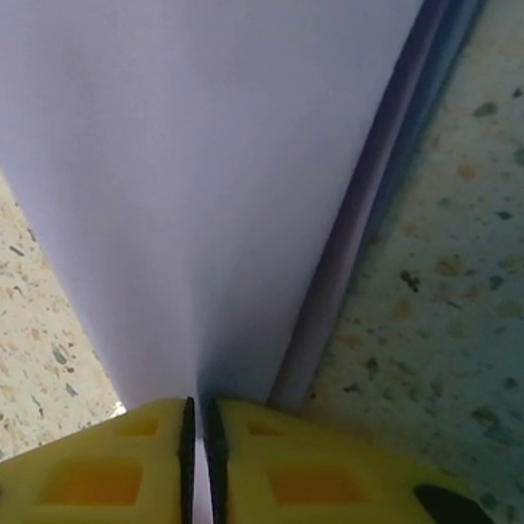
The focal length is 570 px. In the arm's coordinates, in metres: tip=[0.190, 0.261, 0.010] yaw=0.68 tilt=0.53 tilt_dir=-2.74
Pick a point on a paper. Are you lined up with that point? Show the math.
Paper: pixel (165, 123)
Where the gripper would land: (204, 425)
Gap right in the picture ≈ -0.005 m
Gap up in the picture ≈ 0.050 m
Picture right, in the arm's axes = (cos(yaw), sin(yaw)) = (cos(0.68), sin(0.68)) = (0.778, 0.629)
Picture up, in the arm's axes = (-sin(yaw), cos(yaw)) = (-0.629, 0.778)
Move = gap right × picture right + gap up × picture up = -0.005 × (0.778, 0.629) + 0.050 × (-0.629, 0.778) = (-0.035, 0.036) m
New position = tip + move = (0.190, 0.261) + (-0.035, 0.036) = (0.155, 0.297) m
Length of the move = √((-0.035)² + 0.036²) = 0.050 m
Lined up (within 0.02 m)? 0.050 ≥ 0.02, so no
